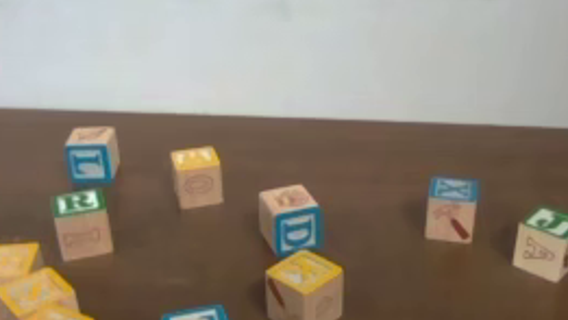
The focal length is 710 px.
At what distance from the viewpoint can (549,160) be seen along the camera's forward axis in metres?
0.549

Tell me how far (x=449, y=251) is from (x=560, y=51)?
0.239 meters

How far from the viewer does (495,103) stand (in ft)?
1.984

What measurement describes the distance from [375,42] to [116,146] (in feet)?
0.745

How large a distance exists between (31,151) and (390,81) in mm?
302

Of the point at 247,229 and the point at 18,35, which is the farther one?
the point at 18,35

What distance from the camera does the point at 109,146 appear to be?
0.532 meters

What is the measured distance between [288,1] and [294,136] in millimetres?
111

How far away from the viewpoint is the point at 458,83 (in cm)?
60.2

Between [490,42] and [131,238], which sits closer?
[131,238]

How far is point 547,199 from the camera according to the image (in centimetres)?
49.5

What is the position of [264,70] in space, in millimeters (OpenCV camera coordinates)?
(-15, -76, 622)

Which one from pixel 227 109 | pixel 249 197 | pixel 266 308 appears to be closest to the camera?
pixel 266 308

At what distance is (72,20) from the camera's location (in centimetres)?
62.6

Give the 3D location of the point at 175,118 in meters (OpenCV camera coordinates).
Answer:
(-0.095, -0.036, 0.645)

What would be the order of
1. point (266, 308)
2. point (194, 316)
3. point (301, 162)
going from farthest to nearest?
1. point (301, 162)
2. point (266, 308)
3. point (194, 316)

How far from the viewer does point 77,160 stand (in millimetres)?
527

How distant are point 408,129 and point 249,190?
0.550 ft

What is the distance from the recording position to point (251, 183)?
52.9 cm

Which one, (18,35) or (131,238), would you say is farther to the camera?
(18,35)

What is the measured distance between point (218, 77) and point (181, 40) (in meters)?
0.044

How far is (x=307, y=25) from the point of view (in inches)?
23.55

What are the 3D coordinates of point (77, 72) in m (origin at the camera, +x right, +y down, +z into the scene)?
(-0.181, -0.076, 0.648)
